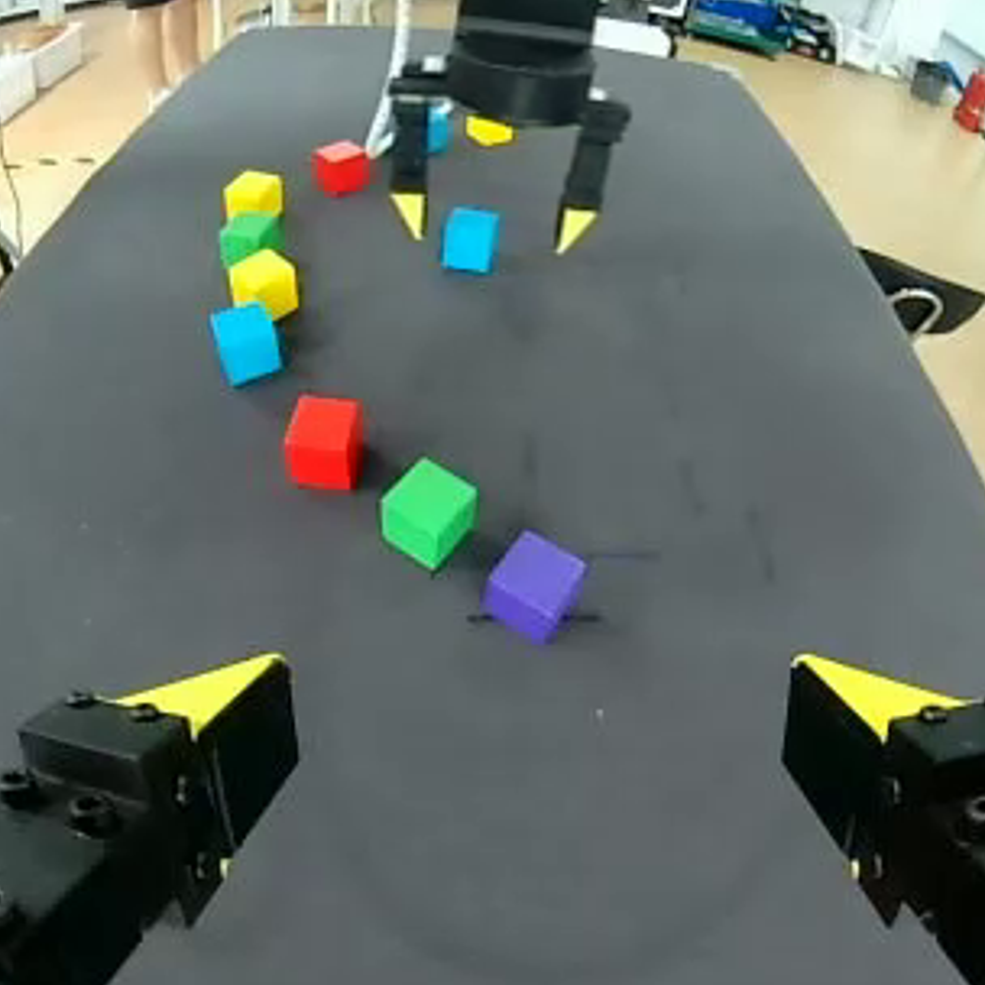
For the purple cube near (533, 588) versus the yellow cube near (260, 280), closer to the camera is the purple cube.
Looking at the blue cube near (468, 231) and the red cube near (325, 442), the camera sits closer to the red cube.
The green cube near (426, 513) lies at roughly 11 inches from the camera.
